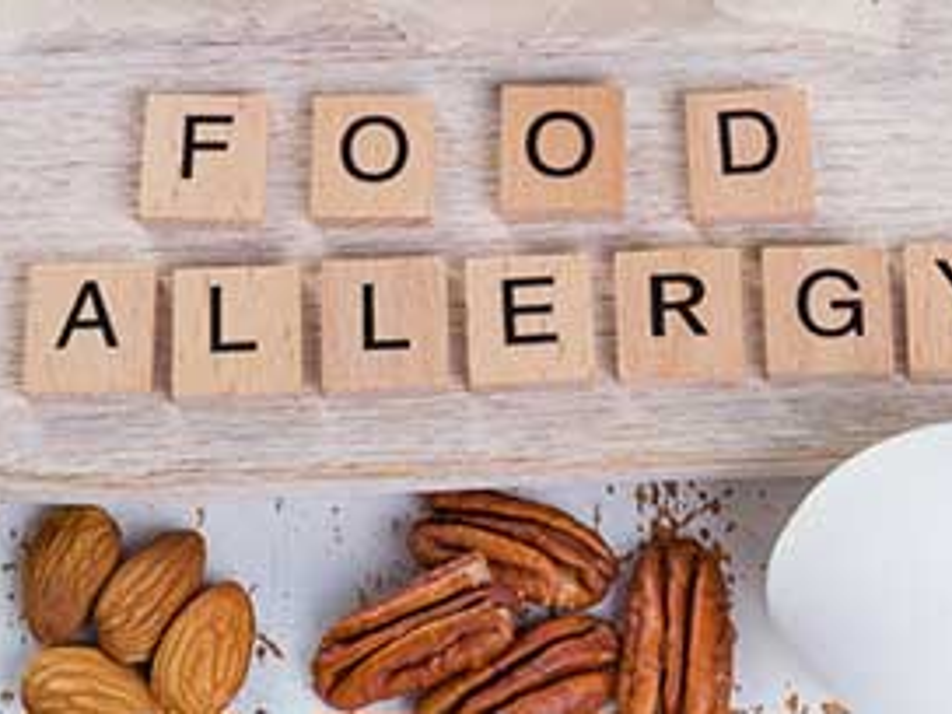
> Find out if point (15, 614) is farther than 100 cm from the camera
Format: JSON
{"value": false}
> Please report the distance between the lens and the pecan half located at (519, 547). Measure in cm. Round it. Format: JSON
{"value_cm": 61}
> How far would I have to move to get from the pecan half located at (519, 547) to point (642, 197) in a straight line (cm)? Round it. Format: JSON
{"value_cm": 6}
